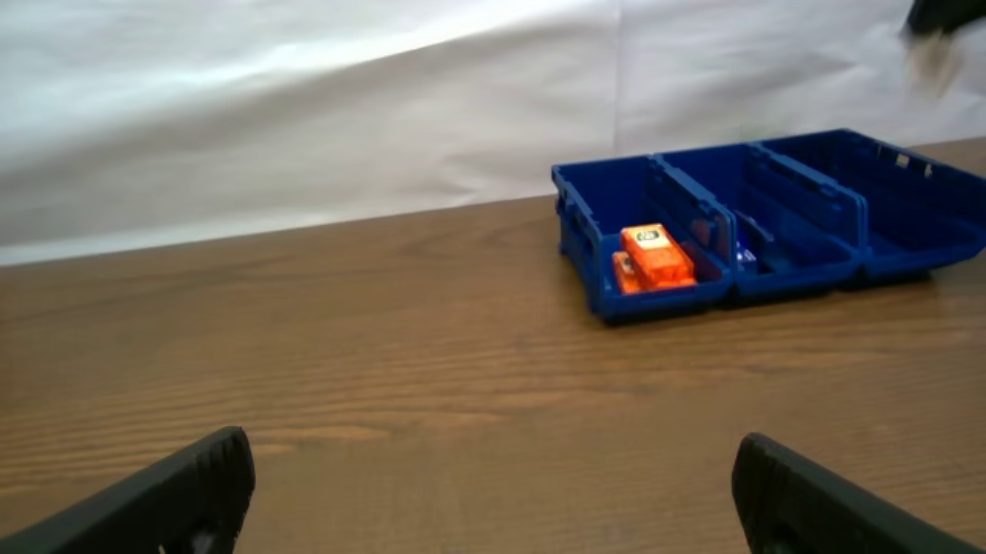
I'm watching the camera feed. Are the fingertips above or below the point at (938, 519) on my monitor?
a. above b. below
a
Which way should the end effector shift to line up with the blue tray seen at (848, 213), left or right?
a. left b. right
b
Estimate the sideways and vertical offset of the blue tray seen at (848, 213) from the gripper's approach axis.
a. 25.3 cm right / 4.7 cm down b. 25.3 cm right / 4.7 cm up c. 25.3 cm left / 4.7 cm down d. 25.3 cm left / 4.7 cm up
a
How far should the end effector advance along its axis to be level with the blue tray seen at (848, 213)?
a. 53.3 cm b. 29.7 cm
b
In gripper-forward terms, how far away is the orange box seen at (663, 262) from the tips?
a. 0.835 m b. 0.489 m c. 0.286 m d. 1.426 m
c
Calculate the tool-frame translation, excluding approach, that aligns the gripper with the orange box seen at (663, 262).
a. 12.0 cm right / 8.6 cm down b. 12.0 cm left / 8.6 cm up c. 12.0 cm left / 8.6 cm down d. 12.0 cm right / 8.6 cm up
a
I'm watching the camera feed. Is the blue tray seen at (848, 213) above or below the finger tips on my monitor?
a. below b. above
b
